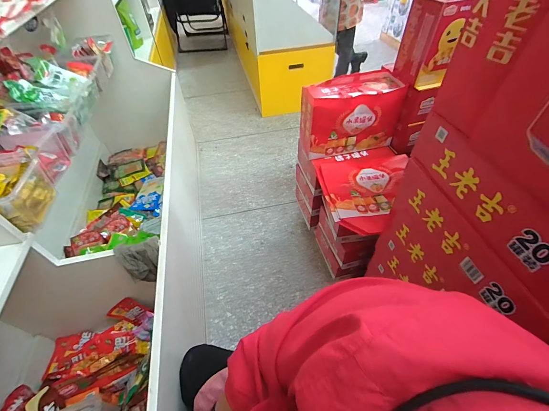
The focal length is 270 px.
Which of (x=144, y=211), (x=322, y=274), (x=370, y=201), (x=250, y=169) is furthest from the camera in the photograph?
(x=250, y=169)

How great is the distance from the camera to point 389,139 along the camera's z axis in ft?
3.75

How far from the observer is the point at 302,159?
1.23 meters

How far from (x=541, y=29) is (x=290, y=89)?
2068mm

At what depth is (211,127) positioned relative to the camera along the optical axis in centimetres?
224.8

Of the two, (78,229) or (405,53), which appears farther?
(78,229)

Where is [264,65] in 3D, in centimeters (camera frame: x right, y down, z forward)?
(-7.6, -108.1, 208.4)

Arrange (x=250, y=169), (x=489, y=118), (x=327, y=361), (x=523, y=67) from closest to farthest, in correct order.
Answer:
(x=327, y=361) → (x=523, y=67) → (x=489, y=118) → (x=250, y=169)

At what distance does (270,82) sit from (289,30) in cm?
40.2

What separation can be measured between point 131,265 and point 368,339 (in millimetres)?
763

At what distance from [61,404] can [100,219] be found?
2.781ft

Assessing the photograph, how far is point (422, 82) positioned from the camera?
0.95 m

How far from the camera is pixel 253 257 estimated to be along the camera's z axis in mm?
1411

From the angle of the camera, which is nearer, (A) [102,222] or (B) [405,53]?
(B) [405,53]

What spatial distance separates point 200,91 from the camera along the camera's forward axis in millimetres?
2629

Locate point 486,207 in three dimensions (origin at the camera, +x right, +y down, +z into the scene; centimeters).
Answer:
(35.9, 0.4, 45.7)

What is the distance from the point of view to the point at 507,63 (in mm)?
386

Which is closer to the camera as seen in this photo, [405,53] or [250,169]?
[405,53]

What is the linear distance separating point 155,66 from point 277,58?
3.008 feet

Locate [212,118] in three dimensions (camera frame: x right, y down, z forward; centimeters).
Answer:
(-54.3, -76.5, 237.0)

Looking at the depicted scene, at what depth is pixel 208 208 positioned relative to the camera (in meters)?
1.66

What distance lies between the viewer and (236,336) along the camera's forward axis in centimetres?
114.6

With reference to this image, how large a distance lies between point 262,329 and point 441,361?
256mm
